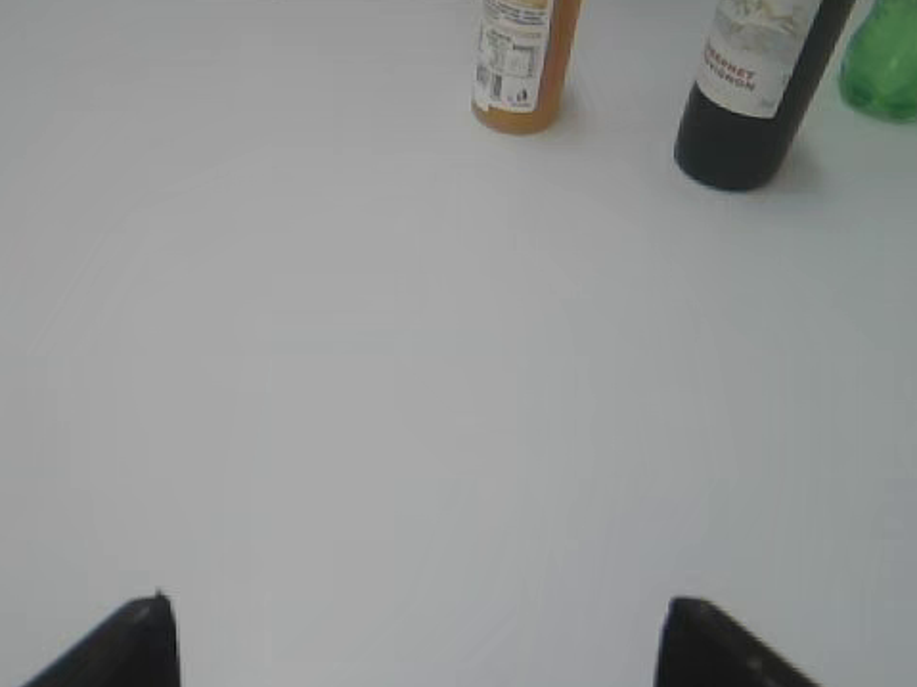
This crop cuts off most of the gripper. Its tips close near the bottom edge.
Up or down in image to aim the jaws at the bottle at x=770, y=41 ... up
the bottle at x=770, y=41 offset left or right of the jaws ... right: 6.7 inches
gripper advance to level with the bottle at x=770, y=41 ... 15.0 inches
